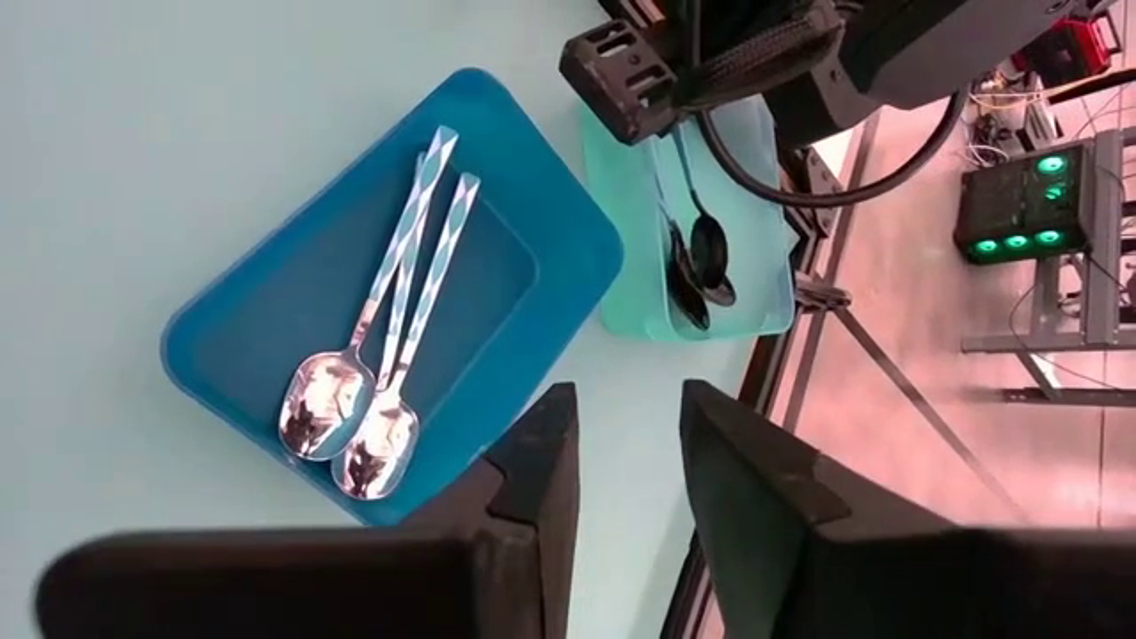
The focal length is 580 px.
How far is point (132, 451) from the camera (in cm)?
22.8
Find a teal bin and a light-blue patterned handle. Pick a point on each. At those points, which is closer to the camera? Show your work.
Teal bin: at (641, 316), depth ≈ 36.5 cm
Light-blue patterned handle: at (444, 142), depth ≈ 30.5 cm
Depths: 30.5 < 36.5
Answer: light-blue patterned handle
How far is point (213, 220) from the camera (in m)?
0.257
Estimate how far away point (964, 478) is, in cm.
297.8
